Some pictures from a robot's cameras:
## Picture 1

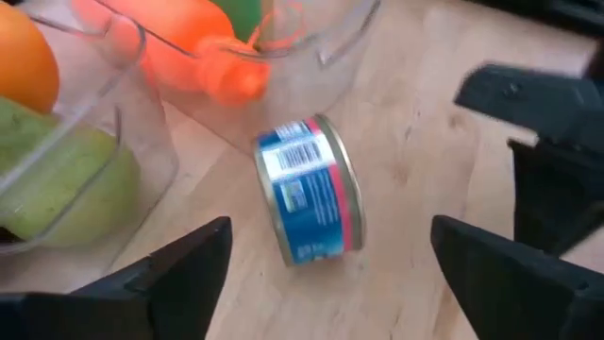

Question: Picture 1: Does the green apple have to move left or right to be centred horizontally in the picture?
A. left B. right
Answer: B.

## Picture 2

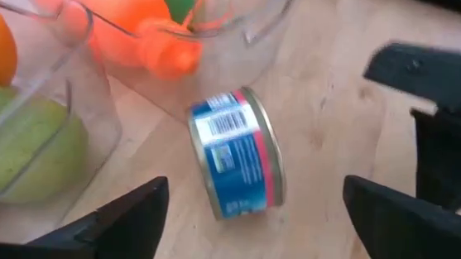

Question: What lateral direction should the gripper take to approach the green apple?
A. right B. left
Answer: B.

